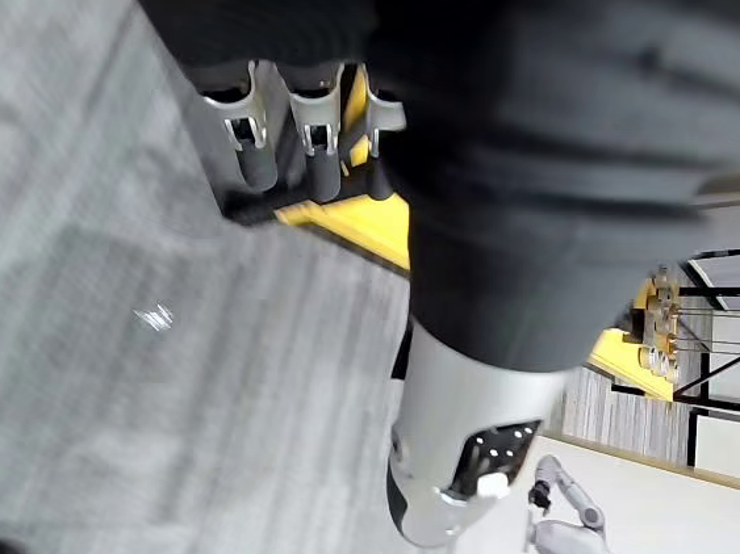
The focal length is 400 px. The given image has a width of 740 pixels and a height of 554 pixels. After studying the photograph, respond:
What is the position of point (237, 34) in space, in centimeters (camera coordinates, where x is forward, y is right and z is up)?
(7.4, -2.4, 4.4)

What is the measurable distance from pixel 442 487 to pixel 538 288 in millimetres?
63

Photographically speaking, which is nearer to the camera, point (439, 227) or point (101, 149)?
point (439, 227)

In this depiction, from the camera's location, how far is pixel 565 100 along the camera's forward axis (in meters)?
0.051

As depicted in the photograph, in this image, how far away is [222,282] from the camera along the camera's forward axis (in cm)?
63.6

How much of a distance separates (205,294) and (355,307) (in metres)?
0.307

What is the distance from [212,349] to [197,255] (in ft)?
0.490

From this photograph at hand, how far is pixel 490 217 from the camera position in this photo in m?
0.063

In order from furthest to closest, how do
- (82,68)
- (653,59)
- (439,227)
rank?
(82,68)
(439,227)
(653,59)

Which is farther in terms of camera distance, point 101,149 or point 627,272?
point 101,149

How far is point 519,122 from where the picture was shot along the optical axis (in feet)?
0.175

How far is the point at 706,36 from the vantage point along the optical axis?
0.151ft

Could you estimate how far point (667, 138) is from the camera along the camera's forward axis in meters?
0.054

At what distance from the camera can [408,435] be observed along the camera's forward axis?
102 millimetres

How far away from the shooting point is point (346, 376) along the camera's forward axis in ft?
2.602

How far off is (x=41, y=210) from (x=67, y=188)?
0.137 feet

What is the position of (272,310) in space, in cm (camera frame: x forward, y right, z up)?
(69.6, -17.0, -5.8)

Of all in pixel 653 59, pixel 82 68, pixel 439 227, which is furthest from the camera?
pixel 82 68

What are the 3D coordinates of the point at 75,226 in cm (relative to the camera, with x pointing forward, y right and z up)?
(50.5, -37.0, 6.3)

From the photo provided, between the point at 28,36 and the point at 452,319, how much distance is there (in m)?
0.667

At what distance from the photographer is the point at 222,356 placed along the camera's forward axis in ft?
2.083

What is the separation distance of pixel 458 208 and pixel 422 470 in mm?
72
